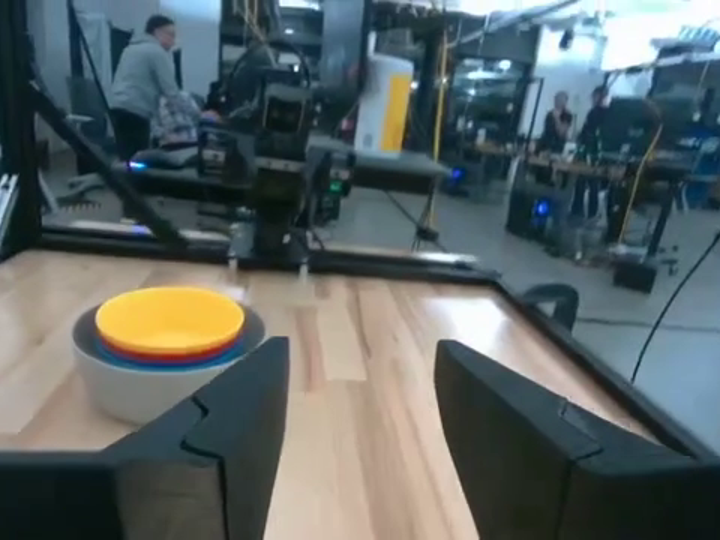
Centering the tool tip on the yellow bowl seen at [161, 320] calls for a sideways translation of 156 millimeters to the left.
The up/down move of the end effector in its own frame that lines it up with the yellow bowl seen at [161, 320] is 133 millimeters down.
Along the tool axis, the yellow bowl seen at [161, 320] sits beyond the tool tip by 290 millimeters.
